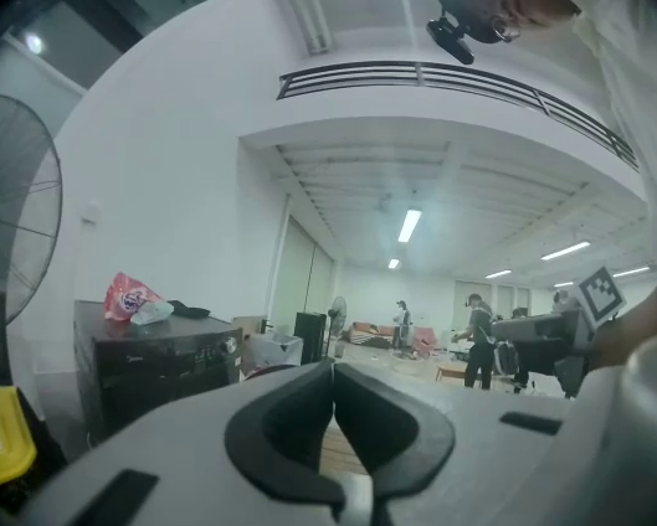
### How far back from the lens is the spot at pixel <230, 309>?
From the lens, the spot at pixel <230, 309> is about 69.6 in away.

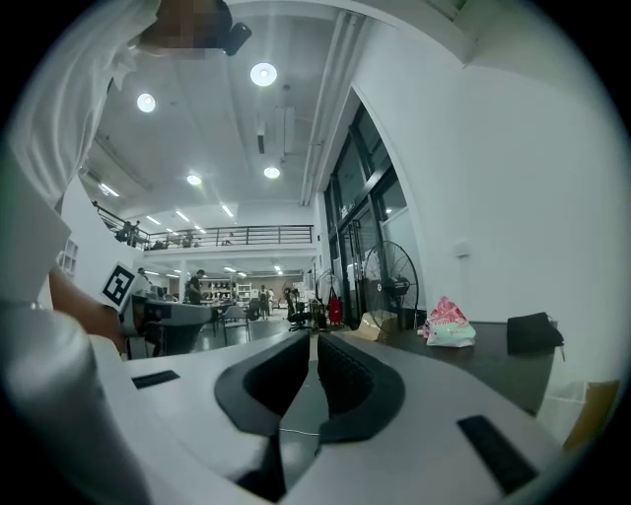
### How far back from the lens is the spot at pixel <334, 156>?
From the lens, the spot at pixel <334, 156> is about 151.2 in away.

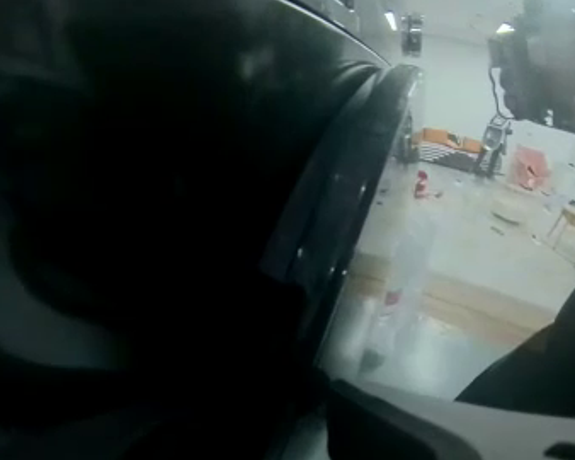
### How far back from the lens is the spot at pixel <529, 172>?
From the lens, the spot at pixel <529, 172> is about 154.7 in away.

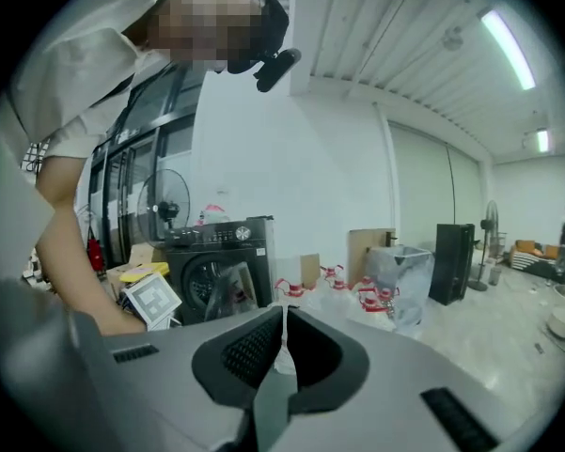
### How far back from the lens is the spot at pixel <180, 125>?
From the lens, the spot at pixel <180, 125> is about 70.1 in away.

